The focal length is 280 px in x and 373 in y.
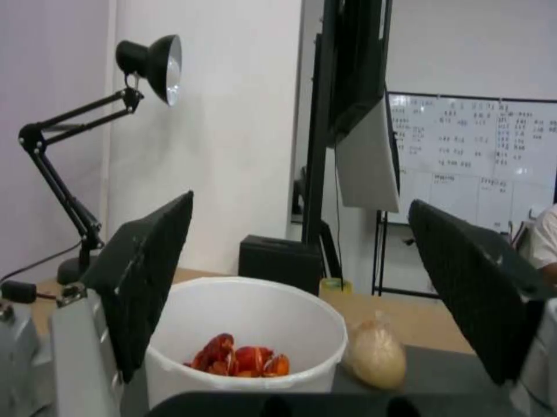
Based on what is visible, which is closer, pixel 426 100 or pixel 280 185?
pixel 280 185

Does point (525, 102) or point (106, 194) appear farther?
point (525, 102)

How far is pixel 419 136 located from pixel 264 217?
96.69 inches

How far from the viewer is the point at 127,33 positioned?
0.819m

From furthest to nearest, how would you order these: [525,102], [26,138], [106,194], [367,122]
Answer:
[525,102], [367,122], [106,194], [26,138]

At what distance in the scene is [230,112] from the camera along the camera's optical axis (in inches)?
31.85

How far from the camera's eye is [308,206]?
935 millimetres

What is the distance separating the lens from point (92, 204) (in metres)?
0.801

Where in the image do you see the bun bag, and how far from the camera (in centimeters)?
(373,356), 39.5 centimeters

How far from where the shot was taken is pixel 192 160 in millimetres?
822

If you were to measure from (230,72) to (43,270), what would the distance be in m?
0.697

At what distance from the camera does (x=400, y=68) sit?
280.2cm

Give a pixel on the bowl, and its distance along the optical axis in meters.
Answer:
(249, 325), 0.414 meters

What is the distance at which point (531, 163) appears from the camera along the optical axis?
2.730m

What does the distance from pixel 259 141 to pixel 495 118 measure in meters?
2.938

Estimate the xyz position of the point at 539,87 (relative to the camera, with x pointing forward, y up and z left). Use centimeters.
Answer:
(271.5, 88.8, -253.2)

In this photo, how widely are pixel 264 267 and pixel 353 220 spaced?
2.412 meters

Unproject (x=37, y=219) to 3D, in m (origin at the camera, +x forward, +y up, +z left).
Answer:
(0.818, -0.021, 0.705)

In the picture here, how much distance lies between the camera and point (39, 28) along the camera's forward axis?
79.4 cm
